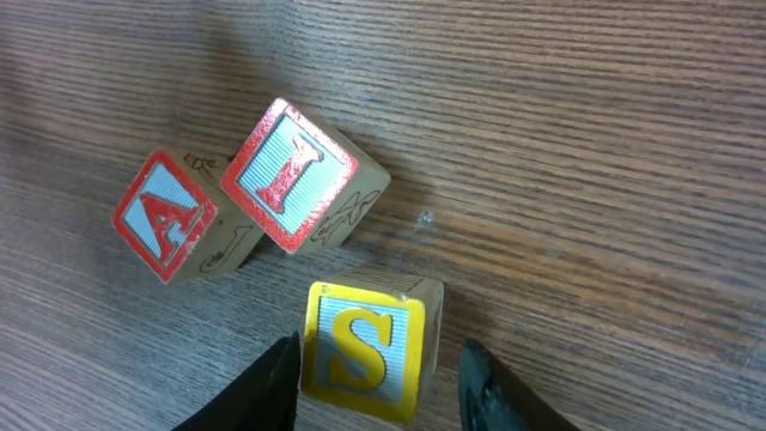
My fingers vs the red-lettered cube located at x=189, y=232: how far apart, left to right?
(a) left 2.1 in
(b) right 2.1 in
a

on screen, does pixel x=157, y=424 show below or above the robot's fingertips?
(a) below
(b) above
a

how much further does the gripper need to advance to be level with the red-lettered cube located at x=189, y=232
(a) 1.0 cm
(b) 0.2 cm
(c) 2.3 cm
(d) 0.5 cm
c

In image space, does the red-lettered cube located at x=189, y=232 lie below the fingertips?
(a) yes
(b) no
b

